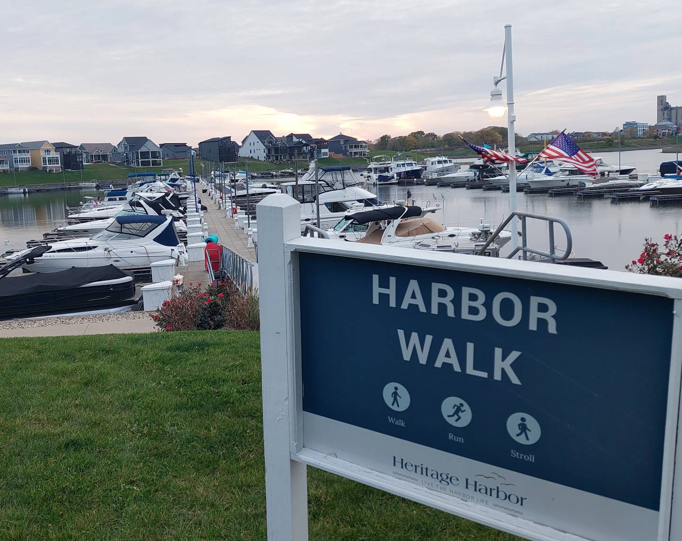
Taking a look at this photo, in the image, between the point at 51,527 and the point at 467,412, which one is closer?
the point at 467,412

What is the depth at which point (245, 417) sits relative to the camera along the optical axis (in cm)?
478

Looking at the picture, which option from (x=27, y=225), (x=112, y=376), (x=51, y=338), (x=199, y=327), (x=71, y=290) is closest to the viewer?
(x=112, y=376)

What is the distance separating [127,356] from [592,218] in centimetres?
4464

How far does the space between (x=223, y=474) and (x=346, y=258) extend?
7.42 ft

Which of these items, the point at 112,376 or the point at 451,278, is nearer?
the point at 451,278

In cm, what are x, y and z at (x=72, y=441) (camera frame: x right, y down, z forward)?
(-187, 119, 439)

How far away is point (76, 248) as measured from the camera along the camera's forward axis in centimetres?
2127

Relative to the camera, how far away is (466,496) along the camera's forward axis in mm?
2146

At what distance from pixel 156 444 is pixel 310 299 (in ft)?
8.04

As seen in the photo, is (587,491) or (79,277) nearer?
(587,491)

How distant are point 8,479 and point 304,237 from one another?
8.93 ft

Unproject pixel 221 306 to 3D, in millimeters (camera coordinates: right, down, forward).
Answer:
(-1823, 554, 9656)

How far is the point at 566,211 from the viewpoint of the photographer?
5162 centimetres

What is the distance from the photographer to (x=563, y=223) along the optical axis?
350 cm

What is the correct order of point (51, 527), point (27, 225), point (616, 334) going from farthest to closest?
point (27, 225) → point (51, 527) → point (616, 334)

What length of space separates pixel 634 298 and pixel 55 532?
3.17 meters

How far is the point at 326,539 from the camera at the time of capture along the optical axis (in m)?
3.32

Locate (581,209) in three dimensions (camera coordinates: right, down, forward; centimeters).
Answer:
(1994, -509, 5234)

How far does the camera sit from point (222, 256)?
54.0ft

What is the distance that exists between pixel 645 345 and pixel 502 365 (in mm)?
433

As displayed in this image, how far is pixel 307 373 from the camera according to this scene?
2506 mm

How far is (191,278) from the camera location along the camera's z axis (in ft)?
60.7
